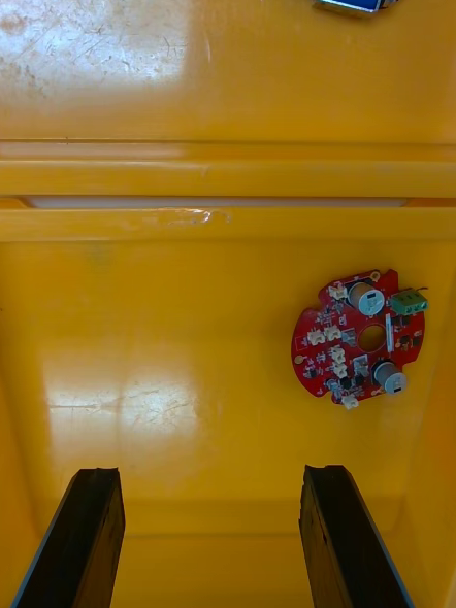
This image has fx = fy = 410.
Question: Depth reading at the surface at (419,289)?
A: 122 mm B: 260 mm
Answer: B: 260 mm

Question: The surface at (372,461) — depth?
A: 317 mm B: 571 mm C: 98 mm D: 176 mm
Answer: A: 317 mm

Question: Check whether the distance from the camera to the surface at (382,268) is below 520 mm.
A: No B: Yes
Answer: B: Yes

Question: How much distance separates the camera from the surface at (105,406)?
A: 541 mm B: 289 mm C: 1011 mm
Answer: B: 289 mm

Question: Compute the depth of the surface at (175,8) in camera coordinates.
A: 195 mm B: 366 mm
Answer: A: 195 mm

